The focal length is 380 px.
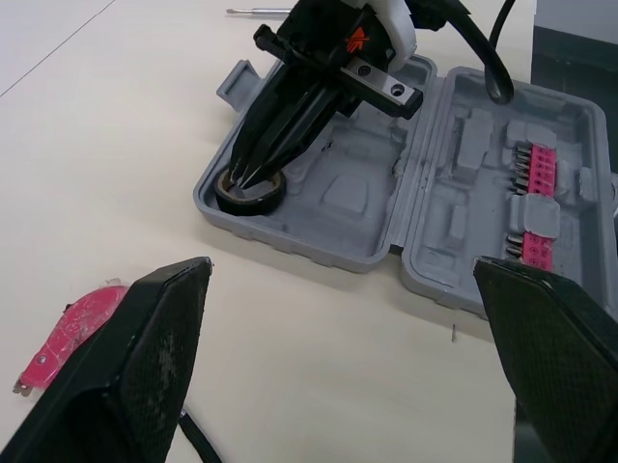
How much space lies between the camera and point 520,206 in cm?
24.1

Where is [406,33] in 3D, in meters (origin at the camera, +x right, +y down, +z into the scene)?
(0.046, -0.098, 0.185)

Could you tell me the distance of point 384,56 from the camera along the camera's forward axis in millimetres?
193

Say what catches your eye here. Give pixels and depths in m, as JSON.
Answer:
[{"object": "black tape roll", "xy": [263, 200], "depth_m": 0.223}]

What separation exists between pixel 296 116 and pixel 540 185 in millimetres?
170

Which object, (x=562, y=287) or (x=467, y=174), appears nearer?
(x=562, y=287)

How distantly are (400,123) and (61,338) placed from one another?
24.5 centimetres

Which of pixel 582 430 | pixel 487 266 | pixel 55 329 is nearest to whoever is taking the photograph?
pixel 582 430

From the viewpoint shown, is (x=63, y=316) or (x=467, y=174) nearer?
(x=63, y=316)

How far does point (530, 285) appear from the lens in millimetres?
77

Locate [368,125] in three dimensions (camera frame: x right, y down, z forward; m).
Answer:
(0.043, -0.080, 0.283)

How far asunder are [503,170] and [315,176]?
0.431 feet

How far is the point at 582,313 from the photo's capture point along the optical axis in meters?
0.07

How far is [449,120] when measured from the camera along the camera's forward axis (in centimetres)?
27.4

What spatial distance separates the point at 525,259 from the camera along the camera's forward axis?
0.22m

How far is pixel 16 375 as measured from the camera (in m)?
0.19

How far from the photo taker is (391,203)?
0.788 feet

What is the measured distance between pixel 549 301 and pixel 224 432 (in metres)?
0.17
